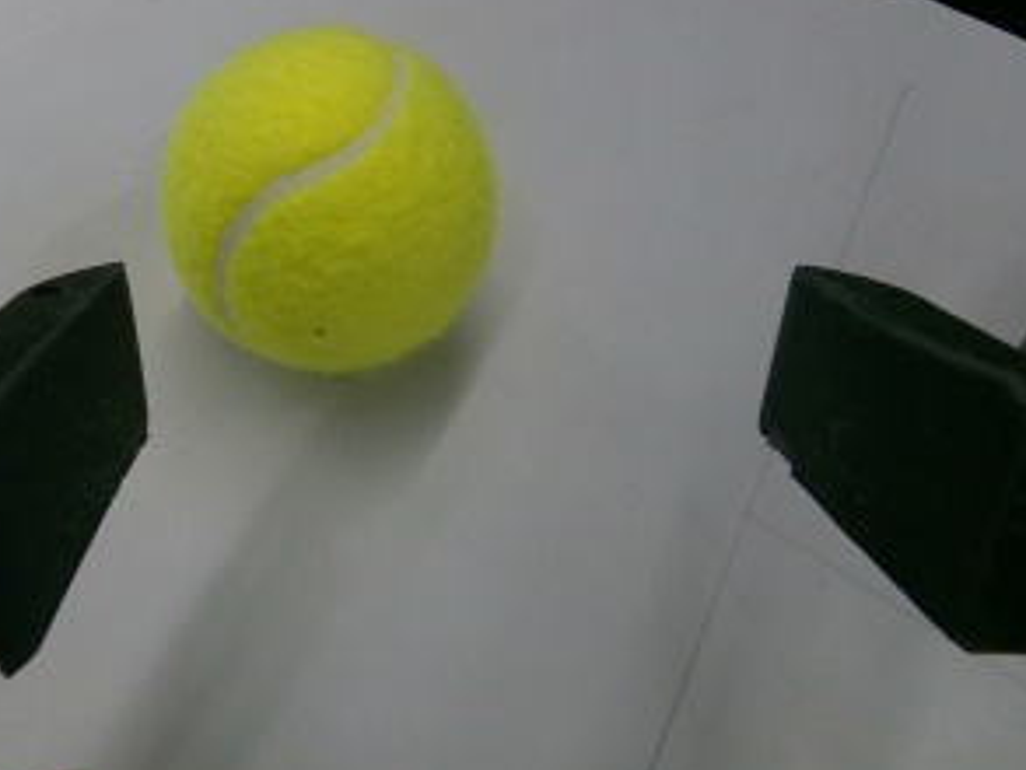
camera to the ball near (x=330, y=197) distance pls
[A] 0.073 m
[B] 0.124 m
[B]
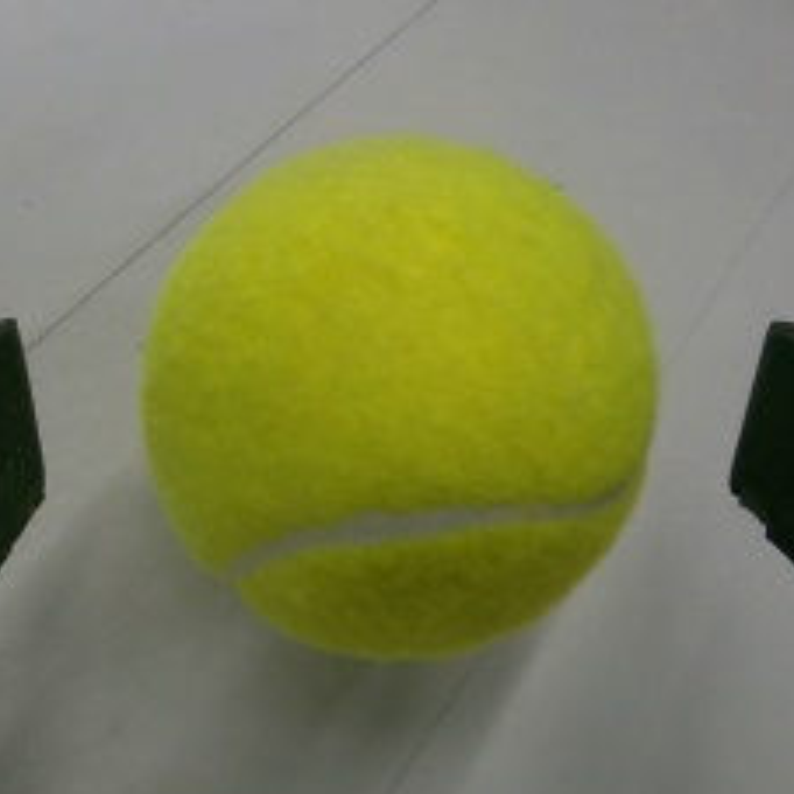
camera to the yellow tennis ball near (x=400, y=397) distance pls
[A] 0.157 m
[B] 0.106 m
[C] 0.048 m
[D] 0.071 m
[D]
